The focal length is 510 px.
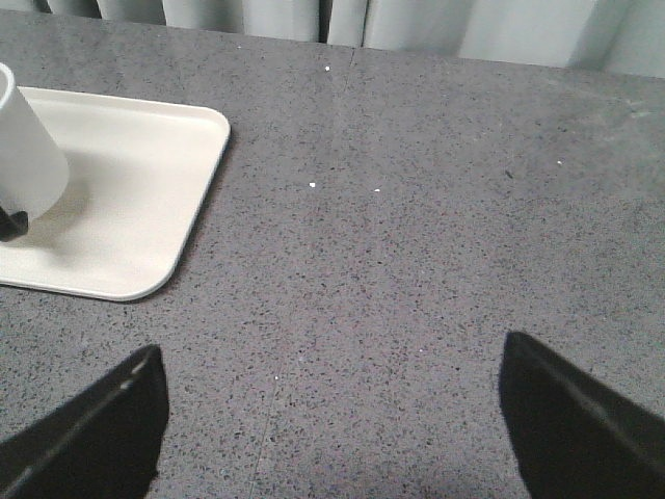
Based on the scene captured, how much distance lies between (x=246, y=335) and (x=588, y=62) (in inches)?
20.00

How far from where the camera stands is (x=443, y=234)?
42.3cm

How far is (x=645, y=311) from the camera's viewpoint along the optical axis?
1.248 feet

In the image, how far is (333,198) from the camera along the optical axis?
0.45 m

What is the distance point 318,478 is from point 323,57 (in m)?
0.45

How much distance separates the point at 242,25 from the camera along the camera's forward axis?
63.7 centimetres

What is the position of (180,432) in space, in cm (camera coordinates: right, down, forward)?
(-9.1, 12.0, 31.6)

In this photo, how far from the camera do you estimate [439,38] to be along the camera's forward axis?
61.2cm

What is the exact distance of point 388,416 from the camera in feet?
1.07

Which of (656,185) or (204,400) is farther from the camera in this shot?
(656,185)

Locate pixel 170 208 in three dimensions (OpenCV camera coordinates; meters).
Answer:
(-0.133, -0.024, 0.430)

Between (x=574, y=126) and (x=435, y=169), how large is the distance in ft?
0.53

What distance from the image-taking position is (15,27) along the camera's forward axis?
60.9 cm

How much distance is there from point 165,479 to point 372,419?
12.7cm

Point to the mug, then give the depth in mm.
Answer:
(26, 146), 348 mm

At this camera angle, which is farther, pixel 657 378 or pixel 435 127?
pixel 435 127

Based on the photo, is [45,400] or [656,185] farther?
[656,185]

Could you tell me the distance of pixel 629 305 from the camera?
383mm
